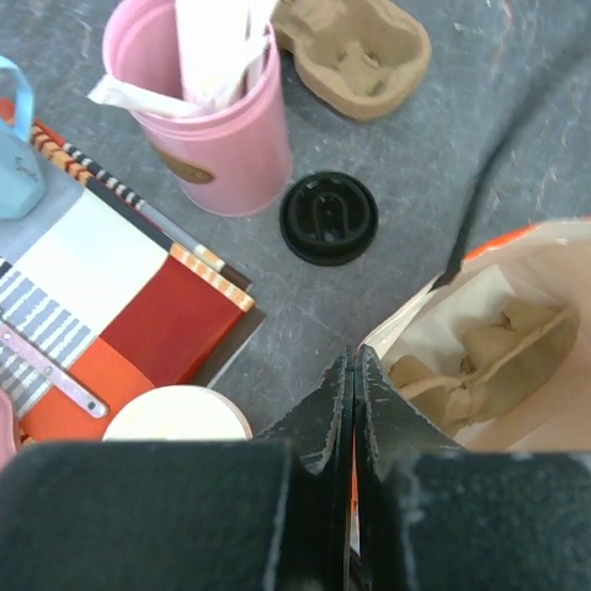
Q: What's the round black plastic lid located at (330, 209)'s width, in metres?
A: about 0.086 m
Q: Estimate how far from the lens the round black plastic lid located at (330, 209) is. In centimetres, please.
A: about 42.6 cm
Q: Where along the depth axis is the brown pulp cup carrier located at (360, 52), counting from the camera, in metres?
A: about 0.458 m
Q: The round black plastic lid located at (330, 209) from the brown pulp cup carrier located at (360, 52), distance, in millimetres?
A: about 162 mm
